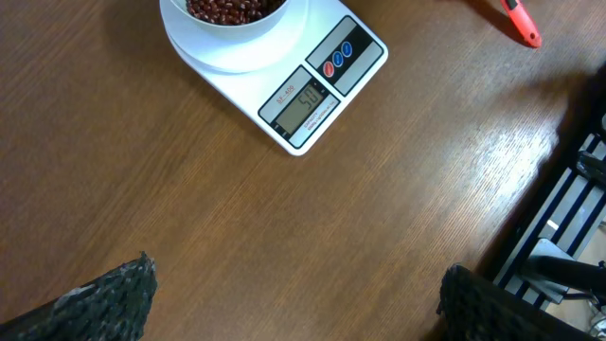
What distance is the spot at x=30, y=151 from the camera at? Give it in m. 0.310 m.
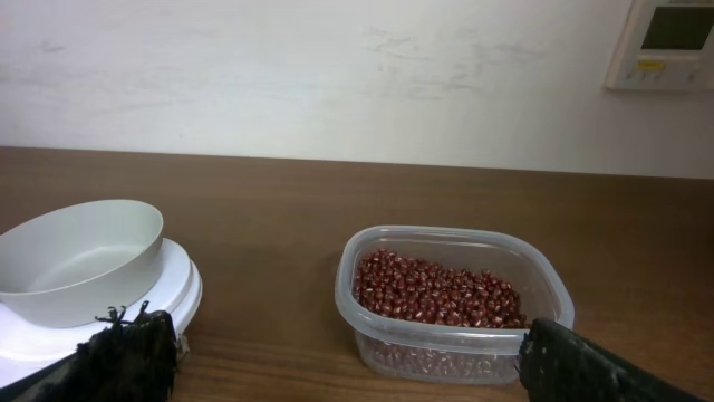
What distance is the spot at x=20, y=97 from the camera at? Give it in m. 0.620 m.
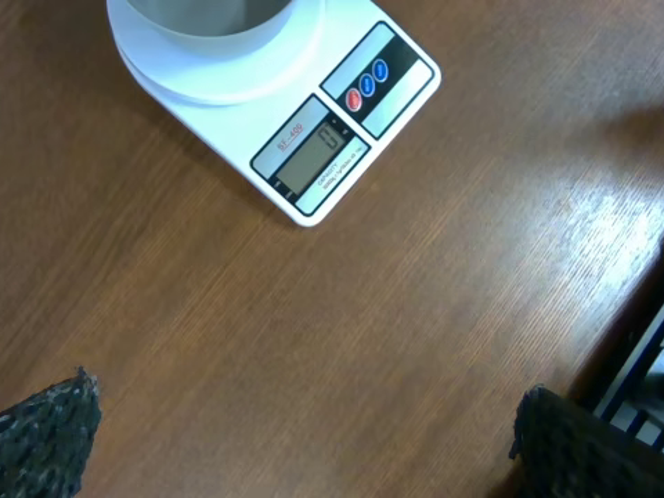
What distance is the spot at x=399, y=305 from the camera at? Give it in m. 0.324 m.
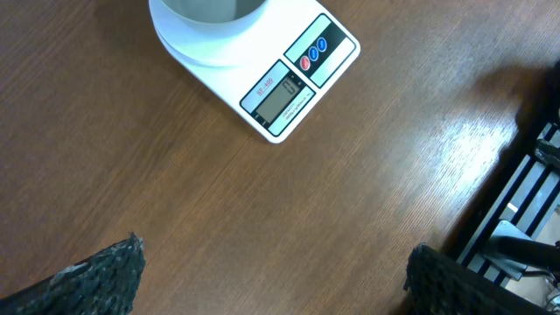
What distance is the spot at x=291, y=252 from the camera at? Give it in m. 0.314 m.
